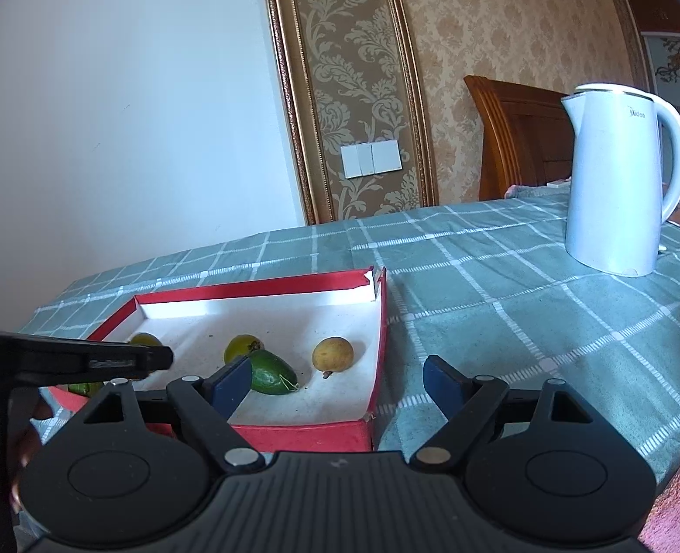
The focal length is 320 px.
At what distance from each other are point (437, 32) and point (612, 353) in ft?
3.537

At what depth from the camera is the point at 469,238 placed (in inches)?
17.71

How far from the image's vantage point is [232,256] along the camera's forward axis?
54.3 cm

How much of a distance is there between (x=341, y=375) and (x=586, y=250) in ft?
1.090

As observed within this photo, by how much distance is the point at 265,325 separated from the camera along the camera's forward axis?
31.4 centimetres

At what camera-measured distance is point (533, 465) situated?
0.157 ft

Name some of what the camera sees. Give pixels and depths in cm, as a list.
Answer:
- worktop (493, 306): 28.5 cm

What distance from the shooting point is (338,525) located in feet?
0.128

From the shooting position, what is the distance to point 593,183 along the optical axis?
289 mm

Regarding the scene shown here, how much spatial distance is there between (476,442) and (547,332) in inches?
8.95

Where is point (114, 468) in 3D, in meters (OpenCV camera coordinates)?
(-0.043, 0.036, 0.042)

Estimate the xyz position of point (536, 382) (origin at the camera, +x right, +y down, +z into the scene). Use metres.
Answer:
(0.138, 0.074, 0.190)

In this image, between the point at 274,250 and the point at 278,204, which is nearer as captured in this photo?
the point at 274,250

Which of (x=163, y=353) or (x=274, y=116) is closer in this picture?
(x=163, y=353)

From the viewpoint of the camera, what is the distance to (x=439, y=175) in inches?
38.88

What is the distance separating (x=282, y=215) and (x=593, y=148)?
2.543 feet

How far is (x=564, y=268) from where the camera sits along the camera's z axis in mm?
327

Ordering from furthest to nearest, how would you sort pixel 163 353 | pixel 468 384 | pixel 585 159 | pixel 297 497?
pixel 585 159 > pixel 163 353 > pixel 468 384 > pixel 297 497
